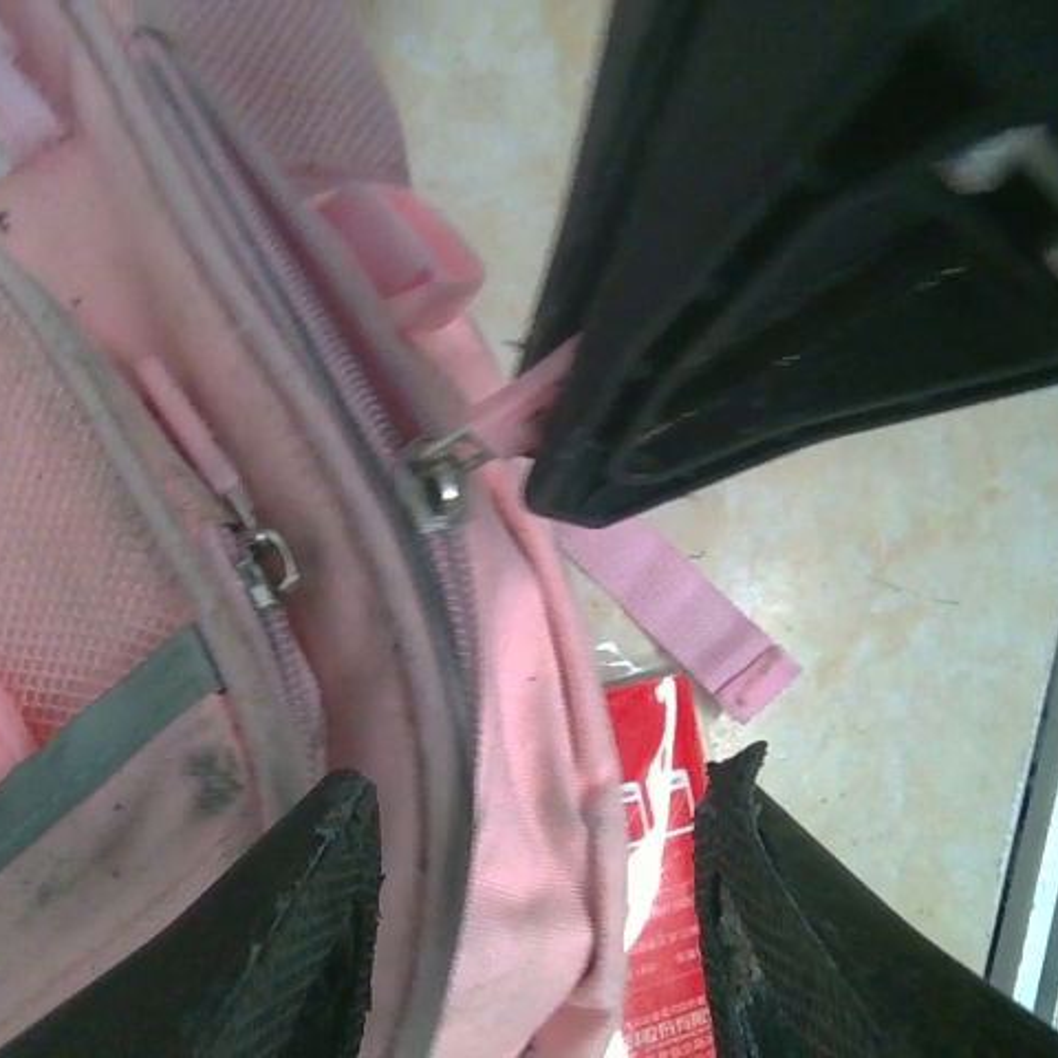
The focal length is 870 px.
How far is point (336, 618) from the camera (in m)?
0.115
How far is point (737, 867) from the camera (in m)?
0.081
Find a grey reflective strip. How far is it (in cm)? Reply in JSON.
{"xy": [89, 750], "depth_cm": 11.6}
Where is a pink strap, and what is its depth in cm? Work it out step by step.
Pixel: (638, 567)
Edge pixels: (648, 631), (702, 576)
Span in the image = √((702 − 648)² + (631 − 576)²) = 77 px
Physical span ≈ 2.5 cm
Depth = focal length × physical span ÷ span in the image = 870 × 2.5 ÷ 77 = 28.2 cm
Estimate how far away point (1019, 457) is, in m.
0.311
